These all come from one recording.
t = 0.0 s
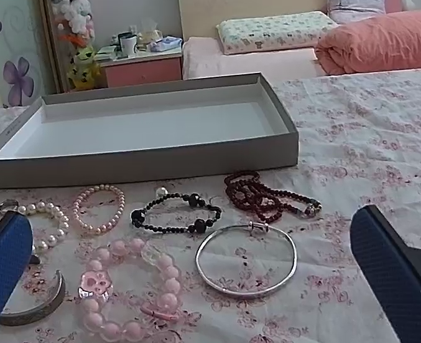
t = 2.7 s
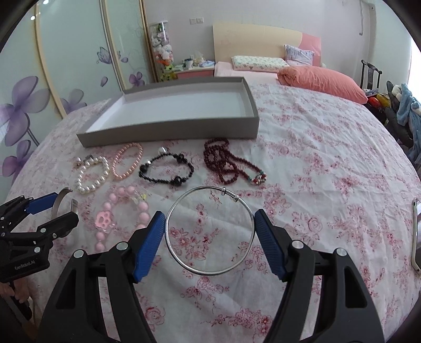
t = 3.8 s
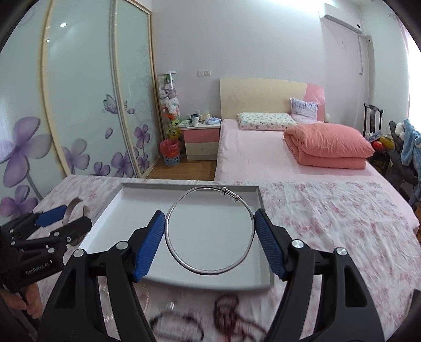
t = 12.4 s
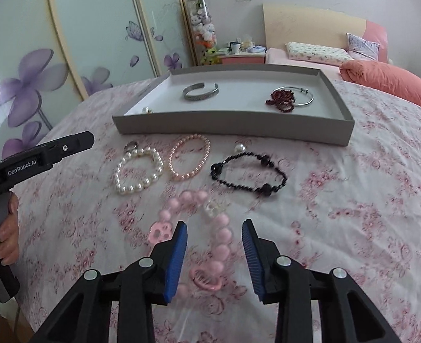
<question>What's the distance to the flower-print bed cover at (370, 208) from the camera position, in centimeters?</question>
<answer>12.4 cm from the camera.</answer>
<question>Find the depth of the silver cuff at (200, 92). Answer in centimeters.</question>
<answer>Close to 33.0 cm.</answer>
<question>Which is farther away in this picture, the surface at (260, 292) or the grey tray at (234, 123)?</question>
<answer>That would be the grey tray at (234, 123).</answer>
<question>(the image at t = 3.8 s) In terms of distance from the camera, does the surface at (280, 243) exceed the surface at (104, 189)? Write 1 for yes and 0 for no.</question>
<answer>0</answer>
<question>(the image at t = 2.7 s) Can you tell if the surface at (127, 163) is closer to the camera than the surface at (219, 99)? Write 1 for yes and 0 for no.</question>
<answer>1</answer>
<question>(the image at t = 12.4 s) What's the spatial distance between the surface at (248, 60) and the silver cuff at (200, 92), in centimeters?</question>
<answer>167.8 cm or so.</answer>
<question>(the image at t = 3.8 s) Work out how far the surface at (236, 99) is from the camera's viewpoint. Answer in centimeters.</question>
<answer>190.8 cm from the camera.</answer>
